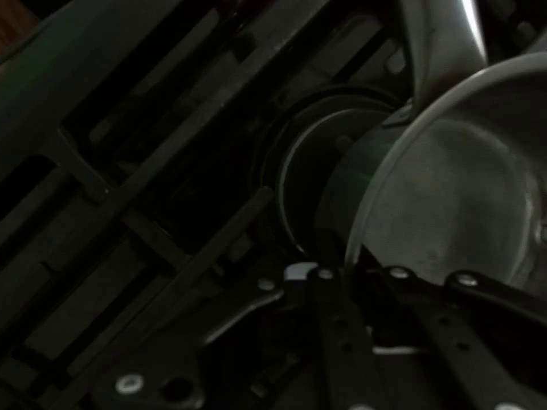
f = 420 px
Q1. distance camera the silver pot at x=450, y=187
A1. around 8.6 inches

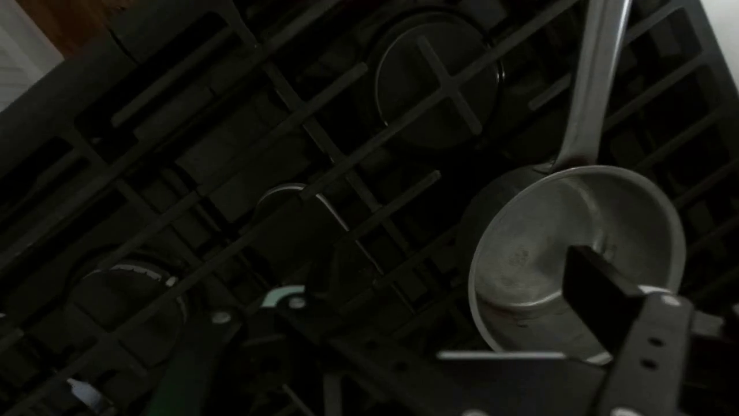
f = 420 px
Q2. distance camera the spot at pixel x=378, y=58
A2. around 13.8 inches

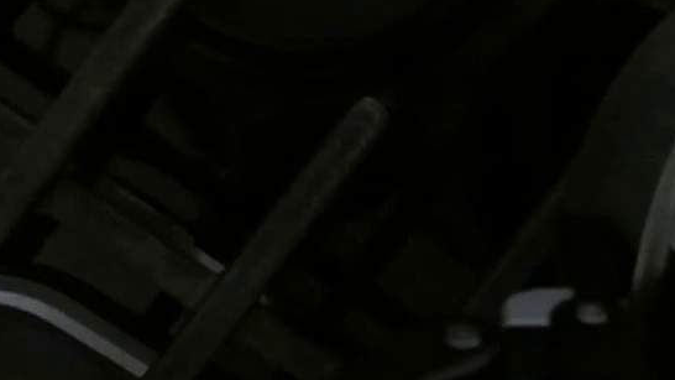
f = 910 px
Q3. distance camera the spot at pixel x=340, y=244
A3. around 9.1 inches

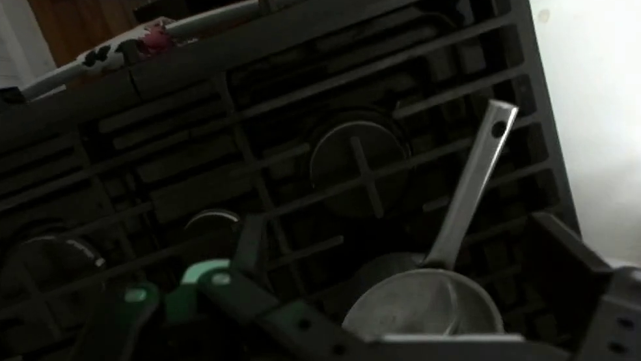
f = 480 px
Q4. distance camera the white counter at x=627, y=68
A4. around 20.1 inches

